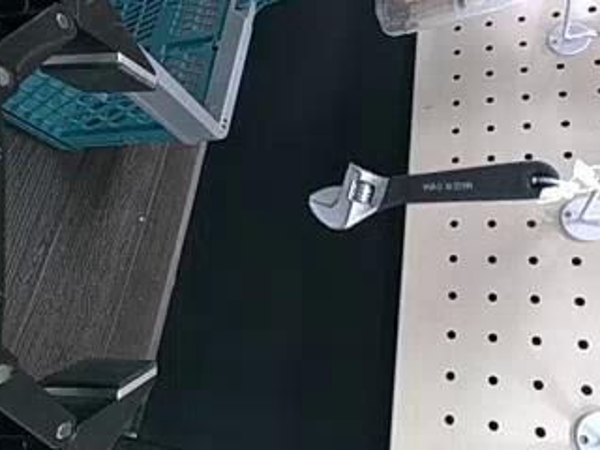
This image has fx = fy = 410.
(1) quick q: the surface at 75,280 under 22 inches from the cam?
Solution: Yes
(2) Which one is less deep in the scene, the surface at 143,231 or the surface at 477,44?
Solution: The surface at 477,44
(3) The surface at 259,96 and the surface at 81,104: which of them is farther from the lens?
Solution: The surface at 259,96
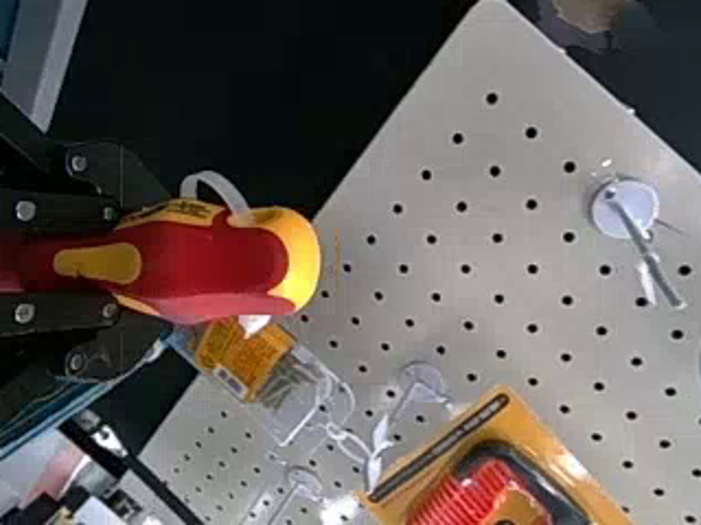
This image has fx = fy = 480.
(4) quick q: the surface at 393,495 under 5 inches from the cam?
Solution: No
(5) Which one is less deep in the scene, the surface at 358,278 or the surface at 638,302?
Solution: The surface at 638,302
(6) The surface at 391,447 and the surface at 496,165: which of them is farther from the lens?
Solution: The surface at 391,447
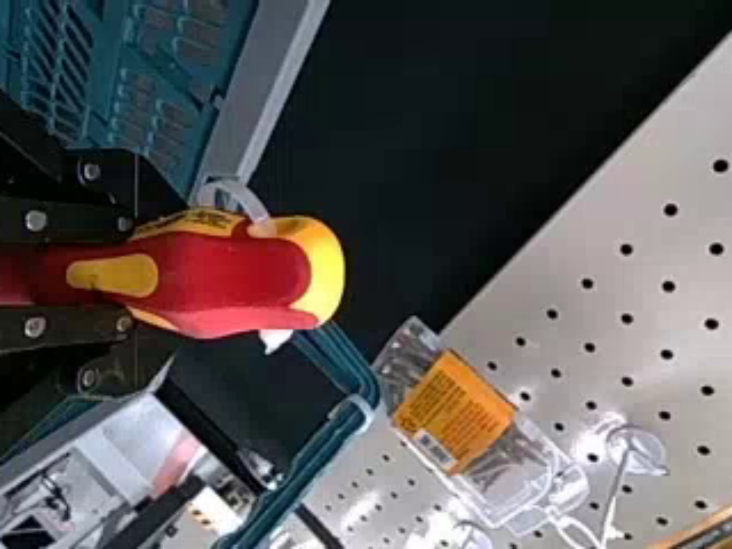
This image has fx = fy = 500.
(7) quick q: the surface at 266,433 under 40 inches from the cam?
Solution: Yes
(8) Which one is less deep in the scene, the surface at 332,344 or the surface at 385,458?
Solution: The surface at 332,344
(9) The surface at 600,78 and the surface at 682,104: which of them is farther from the lens?
Solution: The surface at 600,78
